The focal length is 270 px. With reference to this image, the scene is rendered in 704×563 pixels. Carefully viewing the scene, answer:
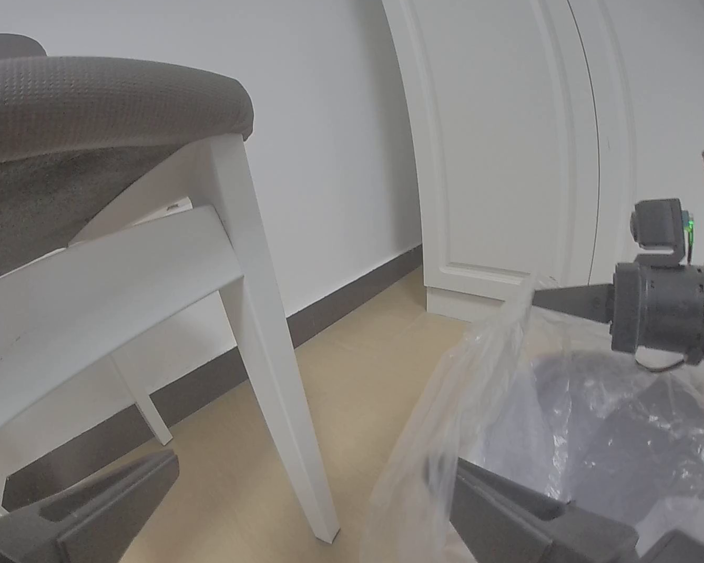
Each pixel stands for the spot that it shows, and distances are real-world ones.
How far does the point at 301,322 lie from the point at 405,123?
33.54 inches

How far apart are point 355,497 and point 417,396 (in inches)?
9.13

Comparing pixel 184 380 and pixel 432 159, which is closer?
pixel 184 380

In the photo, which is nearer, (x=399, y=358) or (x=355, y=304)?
(x=399, y=358)

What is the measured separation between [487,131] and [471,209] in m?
0.174

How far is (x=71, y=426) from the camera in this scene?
27.6cm

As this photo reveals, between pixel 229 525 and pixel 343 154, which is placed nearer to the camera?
pixel 229 525

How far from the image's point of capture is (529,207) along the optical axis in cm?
53.3

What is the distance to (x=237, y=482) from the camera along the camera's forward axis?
32.6 centimetres

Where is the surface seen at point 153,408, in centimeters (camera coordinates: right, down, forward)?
(-35.7, 22.6, 37.5)

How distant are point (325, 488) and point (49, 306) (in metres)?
0.266

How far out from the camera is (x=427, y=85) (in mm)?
562

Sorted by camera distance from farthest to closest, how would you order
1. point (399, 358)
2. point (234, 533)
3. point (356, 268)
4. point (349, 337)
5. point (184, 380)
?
1. point (356, 268)
2. point (349, 337)
3. point (399, 358)
4. point (184, 380)
5. point (234, 533)

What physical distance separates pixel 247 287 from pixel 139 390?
421mm

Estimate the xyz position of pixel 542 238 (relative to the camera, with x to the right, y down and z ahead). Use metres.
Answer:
(0.406, -0.100, 0.535)

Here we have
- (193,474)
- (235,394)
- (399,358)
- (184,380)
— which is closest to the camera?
(193,474)

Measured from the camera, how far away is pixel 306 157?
26.01 inches

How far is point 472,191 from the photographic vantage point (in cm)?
60.1

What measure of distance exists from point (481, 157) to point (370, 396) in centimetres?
55.0

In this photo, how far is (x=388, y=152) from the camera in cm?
93.9

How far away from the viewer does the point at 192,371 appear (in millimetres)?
475

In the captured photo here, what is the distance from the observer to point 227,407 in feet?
1.616

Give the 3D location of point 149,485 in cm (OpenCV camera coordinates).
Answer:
(-6.0, 6.2, 5.4)
